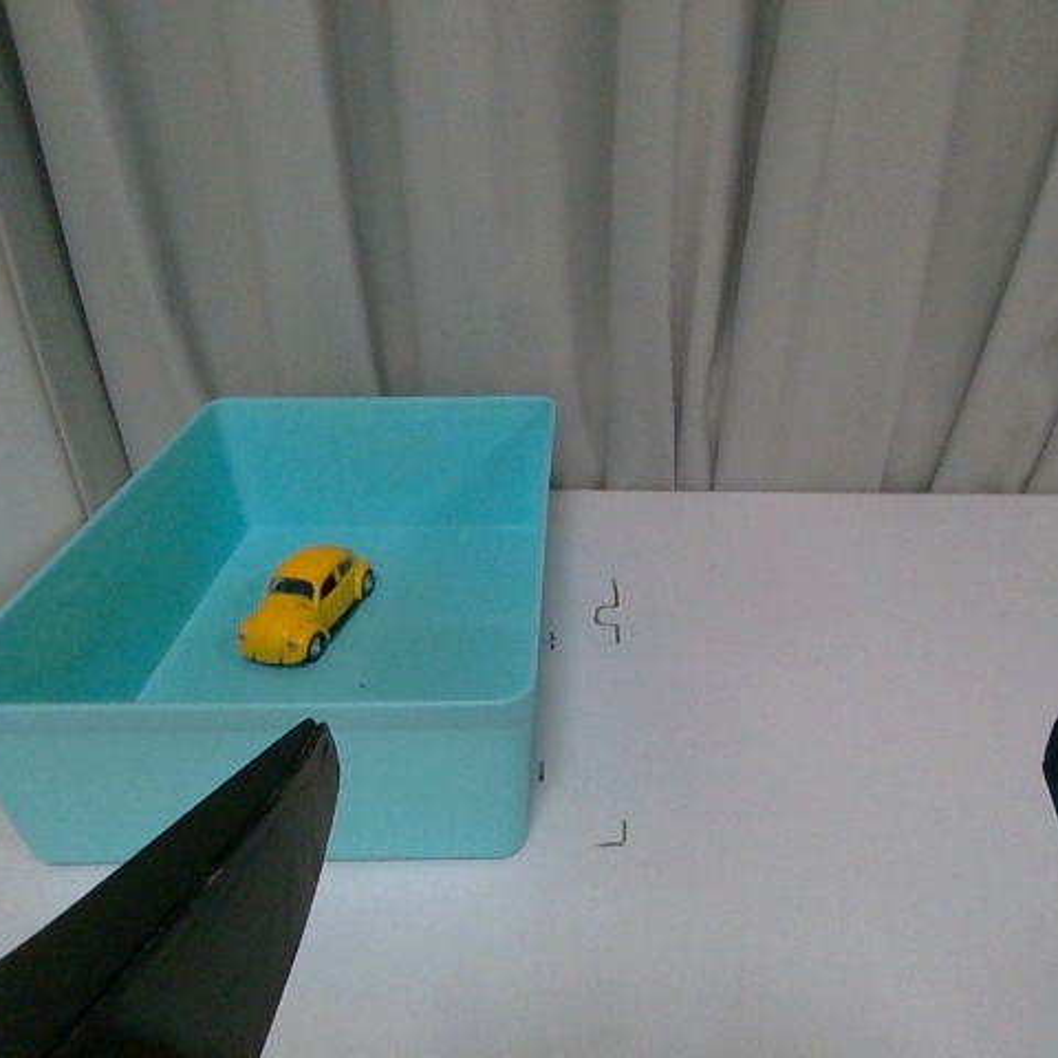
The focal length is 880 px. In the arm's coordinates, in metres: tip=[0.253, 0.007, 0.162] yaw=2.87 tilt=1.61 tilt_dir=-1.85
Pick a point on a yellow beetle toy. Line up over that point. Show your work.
Yellow beetle toy: pixel (307, 607)
Where the gripper would land: below the picture
Gap right in the picture: about -0.168 m
Gap up in the picture: about 0.346 m
Picture right, in the arm's axes = (cos(yaw), sin(yaw)) = (cos(2.87), sin(2.87)) = (-0.963, 0.268)
Picture up, in the arm's axes = (-sin(yaw), cos(yaw)) = (-0.268, -0.963)
Move = gap right * picture right + gap up * picture up = -0.168 * (-0.963, 0.268) + 0.346 * (-0.268, -0.963) = (0.069, -0.378) m
Target = tip + move = (0.253, 0.007) + (0.069, -0.378) = (0.322, -0.371) m
Distance to move = sqrt(0.069^2 + (-0.378)^2) = 0.384 m
Lined up before moving (within 0.02 m)? 0.384 >= 0.02, so no
